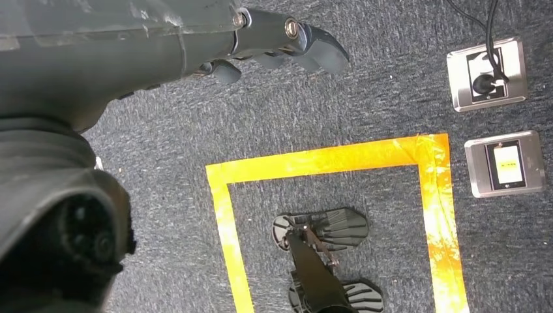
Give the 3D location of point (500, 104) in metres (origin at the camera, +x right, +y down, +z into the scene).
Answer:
(0.379, -0.085, 0.471)

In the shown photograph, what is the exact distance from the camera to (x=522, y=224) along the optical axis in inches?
19.16

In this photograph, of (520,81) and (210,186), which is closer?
(520,81)

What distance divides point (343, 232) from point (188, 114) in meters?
0.450

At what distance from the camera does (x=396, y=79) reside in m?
0.518

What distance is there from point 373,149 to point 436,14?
0.852ft

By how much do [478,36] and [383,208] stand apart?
1.139ft

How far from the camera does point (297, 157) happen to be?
604 mm

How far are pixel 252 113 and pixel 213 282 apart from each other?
1.516ft

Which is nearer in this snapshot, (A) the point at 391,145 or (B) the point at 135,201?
(A) the point at 391,145

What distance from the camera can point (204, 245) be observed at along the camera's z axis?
0.733 m

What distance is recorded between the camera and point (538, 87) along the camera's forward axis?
1.490 ft

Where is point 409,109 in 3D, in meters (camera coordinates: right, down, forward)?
(0.246, -0.083, 0.518)

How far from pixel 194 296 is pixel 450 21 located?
86.6cm

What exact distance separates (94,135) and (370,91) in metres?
0.748

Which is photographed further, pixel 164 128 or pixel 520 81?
pixel 164 128

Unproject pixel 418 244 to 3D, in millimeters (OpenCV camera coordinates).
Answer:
(278, 177, 549)

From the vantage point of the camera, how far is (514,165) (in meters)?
0.474

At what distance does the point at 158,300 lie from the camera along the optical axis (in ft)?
2.691

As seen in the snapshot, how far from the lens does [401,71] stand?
1.686 ft

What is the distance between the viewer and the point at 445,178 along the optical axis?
51.6cm
